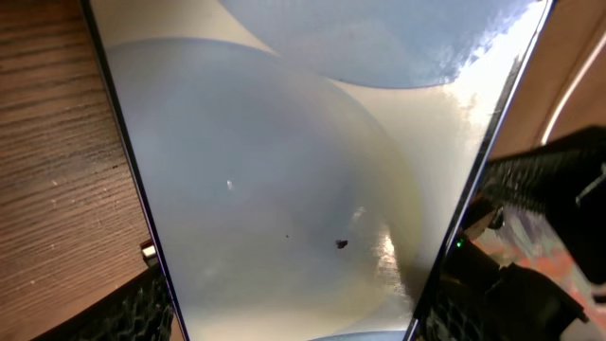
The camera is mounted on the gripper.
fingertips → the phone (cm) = 5.8
